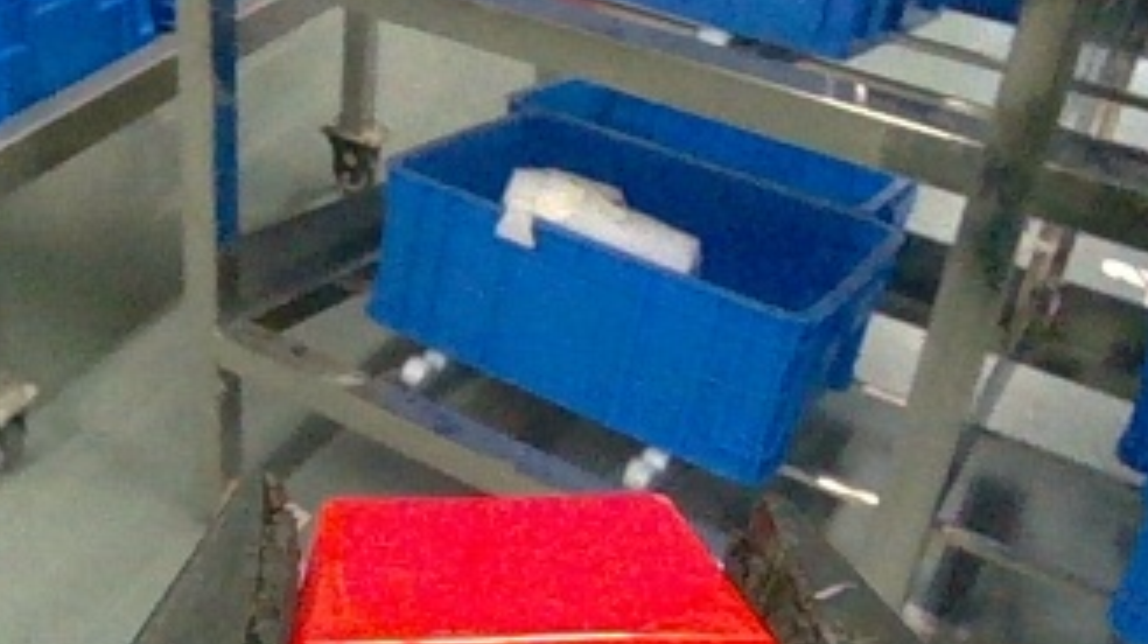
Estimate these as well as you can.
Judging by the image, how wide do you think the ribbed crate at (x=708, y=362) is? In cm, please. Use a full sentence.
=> The ribbed crate at (x=708, y=362) measures 43.5 centimetres across.
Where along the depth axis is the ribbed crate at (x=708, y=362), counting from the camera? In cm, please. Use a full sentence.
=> The estimated depth of the ribbed crate at (x=708, y=362) from the camera is 119.1 centimetres.
